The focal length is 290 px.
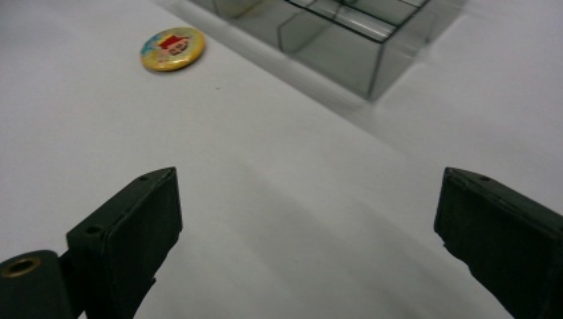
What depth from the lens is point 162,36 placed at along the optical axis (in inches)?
7.62

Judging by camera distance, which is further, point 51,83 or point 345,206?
point 51,83

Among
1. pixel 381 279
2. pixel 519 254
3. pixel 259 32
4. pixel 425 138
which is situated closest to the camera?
pixel 519 254

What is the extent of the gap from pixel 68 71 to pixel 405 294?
0.235 metres

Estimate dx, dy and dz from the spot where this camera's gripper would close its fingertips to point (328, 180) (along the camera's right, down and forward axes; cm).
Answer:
(1.4, 0.1, 2.3)

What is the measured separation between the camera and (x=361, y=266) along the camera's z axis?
114mm

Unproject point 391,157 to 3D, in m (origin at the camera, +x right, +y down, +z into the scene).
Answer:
(0.053, -0.001, 0.139)

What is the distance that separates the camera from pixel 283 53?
0.600 feet

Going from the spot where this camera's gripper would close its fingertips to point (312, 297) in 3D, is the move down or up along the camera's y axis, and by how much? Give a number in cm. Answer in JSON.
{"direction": "down", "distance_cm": 4.4}

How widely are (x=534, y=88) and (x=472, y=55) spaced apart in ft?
0.120

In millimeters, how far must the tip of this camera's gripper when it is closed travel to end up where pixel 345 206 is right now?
28

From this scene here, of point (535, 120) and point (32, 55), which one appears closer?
point (535, 120)

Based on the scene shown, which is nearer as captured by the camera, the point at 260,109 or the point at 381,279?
the point at 381,279

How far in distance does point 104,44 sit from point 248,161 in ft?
0.497

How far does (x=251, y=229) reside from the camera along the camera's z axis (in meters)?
0.125

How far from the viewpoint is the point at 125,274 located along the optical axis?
0.201 feet

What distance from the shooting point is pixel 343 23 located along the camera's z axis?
189 mm

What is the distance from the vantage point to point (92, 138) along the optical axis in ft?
0.523

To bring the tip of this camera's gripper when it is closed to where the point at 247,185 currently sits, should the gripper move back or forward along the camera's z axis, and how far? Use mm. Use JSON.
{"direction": "forward", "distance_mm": 25}

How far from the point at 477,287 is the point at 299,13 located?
18.5 cm

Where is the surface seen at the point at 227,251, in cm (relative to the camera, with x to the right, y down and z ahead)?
(-2.2, 3.9, 12.1)

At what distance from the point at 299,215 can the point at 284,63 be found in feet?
0.326

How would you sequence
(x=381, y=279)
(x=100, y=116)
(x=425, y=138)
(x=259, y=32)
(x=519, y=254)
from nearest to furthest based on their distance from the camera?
1. (x=519, y=254)
2. (x=381, y=279)
3. (x=425, y=138)
4. (x=100, y=116)
5. (x=259, y=32)

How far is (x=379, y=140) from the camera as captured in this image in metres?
0.144

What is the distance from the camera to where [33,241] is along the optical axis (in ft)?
0.429

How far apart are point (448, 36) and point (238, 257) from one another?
0.181 m

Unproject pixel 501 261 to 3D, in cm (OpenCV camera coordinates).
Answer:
(5.3, 2.4, 6.8)
